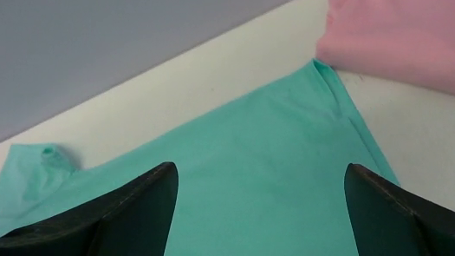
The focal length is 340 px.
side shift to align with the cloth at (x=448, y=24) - right by 8.1 inches
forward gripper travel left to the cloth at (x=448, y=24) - 9.2 inches
